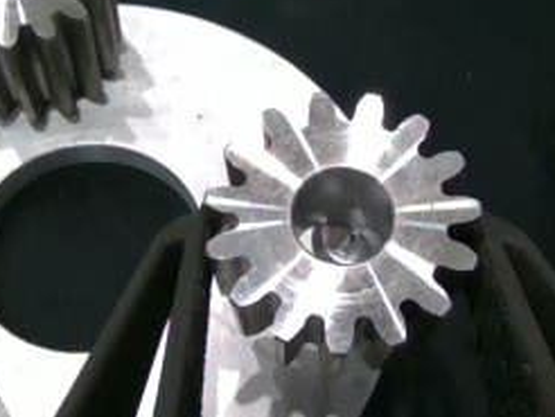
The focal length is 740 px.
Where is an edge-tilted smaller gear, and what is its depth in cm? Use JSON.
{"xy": [332, 242], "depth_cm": 11.6}
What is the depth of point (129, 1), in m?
0.197
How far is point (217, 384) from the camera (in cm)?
14.5
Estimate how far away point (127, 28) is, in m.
0.178
